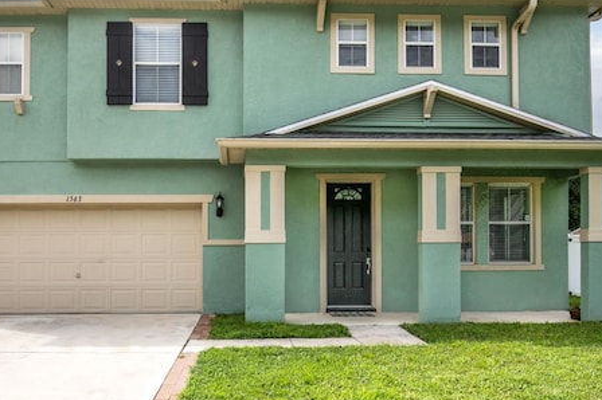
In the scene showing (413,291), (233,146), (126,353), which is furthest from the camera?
(413,291)

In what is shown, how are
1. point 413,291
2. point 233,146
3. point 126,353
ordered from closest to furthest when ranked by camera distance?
point 126,353, point 233,146, point 413,291

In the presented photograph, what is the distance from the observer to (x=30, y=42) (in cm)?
1015

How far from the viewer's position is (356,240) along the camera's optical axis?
1038 cm

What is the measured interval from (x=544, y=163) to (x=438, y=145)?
78.7 inches

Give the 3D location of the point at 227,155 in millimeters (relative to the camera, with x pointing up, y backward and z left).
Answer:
(831, -9538, 1358)

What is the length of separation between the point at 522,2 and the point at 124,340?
959 cm

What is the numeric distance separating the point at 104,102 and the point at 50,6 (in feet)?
6.98

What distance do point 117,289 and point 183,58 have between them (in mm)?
4852

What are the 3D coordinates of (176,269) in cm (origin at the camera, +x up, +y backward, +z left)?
(-142, -1059, 256)

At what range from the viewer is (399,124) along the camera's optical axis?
1002cm

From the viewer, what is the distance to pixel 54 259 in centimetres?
1041

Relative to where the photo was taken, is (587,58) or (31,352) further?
(587,58)

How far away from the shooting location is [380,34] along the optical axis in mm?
10363

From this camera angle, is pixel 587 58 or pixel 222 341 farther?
pixel 587 58

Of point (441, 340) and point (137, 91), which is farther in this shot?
point (137, 91)

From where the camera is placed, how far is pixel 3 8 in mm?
9892

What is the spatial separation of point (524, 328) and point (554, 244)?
275 cm

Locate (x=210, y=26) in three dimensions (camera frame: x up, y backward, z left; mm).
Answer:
(3475, -10238, 1817)

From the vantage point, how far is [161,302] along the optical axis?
10.5 metres

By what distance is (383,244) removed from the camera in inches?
403

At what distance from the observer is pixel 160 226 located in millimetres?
10624

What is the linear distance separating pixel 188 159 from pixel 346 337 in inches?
181
